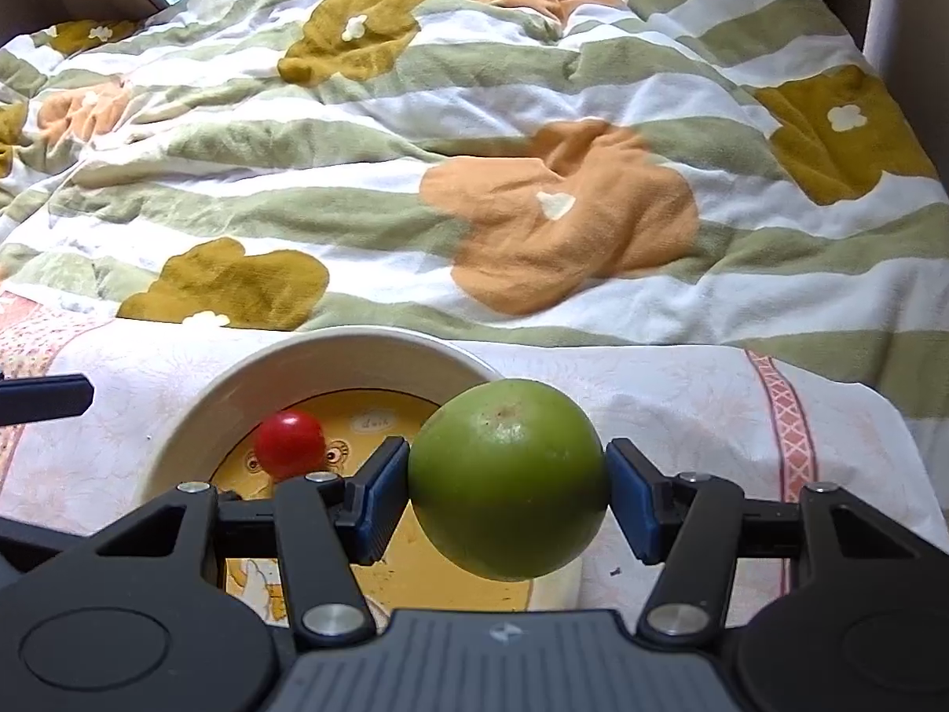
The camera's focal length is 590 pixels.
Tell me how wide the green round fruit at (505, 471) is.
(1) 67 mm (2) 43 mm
2

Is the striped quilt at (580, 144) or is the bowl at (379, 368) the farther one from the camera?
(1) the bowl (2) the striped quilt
2

